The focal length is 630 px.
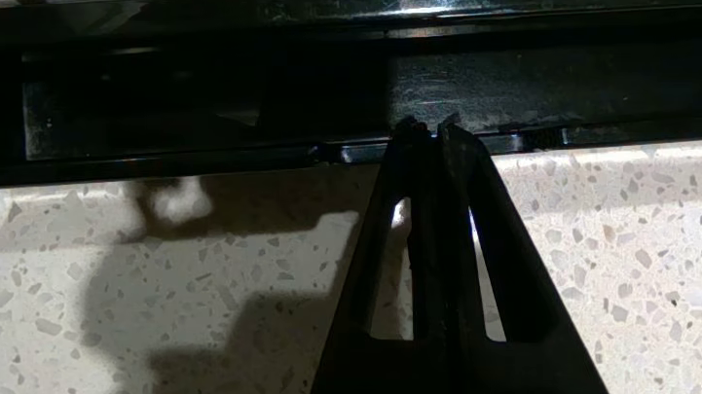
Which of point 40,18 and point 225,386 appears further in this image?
point 225,386

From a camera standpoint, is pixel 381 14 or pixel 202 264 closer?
pixel 381 14

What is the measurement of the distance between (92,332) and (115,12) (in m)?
0.102

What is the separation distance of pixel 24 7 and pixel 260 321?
0.100 m

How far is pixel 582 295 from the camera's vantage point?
178mm

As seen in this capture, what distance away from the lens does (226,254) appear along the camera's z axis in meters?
0.176

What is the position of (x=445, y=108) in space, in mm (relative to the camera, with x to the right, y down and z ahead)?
(24, -22, 155)

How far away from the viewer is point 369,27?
113 millimetres

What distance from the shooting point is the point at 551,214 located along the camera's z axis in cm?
17.7

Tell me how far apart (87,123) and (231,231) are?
0.046 meters

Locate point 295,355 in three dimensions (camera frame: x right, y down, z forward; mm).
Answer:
(-15, 44, 175)

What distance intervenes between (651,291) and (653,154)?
0.040 meters

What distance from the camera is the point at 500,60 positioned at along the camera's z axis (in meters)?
0.156

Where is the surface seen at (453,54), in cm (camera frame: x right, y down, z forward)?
(2.6, -3.6, 15.6)

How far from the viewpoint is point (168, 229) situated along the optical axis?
0.577 feet

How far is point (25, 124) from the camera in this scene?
0.512 feet

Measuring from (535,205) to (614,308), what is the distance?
3.8cm

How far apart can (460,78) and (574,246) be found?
0.061m

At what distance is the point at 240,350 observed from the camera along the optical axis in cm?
17.6

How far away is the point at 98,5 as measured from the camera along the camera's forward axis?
0.108 meters

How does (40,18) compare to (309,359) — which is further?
(309,359)
